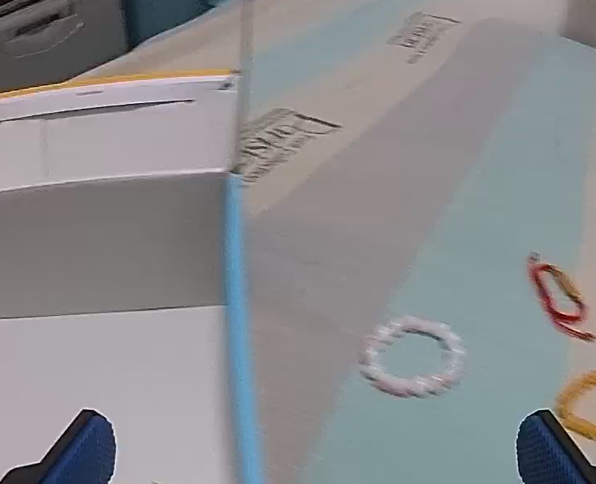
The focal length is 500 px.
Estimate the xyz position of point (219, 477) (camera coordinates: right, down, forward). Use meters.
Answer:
(-0.048, 0.140, 0.274)

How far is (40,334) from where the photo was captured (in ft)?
1.159

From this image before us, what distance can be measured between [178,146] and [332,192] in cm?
17.3

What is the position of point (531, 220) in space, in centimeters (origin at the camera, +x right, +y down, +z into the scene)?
(24.6, -2.6, 49.1)

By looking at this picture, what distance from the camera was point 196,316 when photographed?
37.3cm

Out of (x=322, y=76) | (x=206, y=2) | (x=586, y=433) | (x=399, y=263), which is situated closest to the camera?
(x=586, y=433)

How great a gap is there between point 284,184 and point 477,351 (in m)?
0.270

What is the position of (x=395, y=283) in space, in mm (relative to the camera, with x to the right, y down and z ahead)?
(80, 34, 407)

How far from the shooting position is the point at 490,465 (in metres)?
0.276

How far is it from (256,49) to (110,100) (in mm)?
438

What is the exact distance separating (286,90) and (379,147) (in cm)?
21.6

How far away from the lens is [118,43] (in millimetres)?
989

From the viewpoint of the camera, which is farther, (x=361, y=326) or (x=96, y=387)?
(x=361, y=326)

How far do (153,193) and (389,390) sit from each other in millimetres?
201

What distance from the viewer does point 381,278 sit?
41.1 centimetres

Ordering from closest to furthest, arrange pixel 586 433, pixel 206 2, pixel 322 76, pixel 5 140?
pixel 586 433 → pixel 5 140 → pixel 322 76 → pixel 206 2

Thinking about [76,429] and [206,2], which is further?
[206,2]

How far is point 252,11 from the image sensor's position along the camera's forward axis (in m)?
1.010

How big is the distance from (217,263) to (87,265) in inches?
3.80

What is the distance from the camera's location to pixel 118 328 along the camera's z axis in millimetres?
361

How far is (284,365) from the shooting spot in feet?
1.119

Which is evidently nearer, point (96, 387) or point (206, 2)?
point (96, 387)

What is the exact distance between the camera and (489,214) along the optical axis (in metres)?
0.494
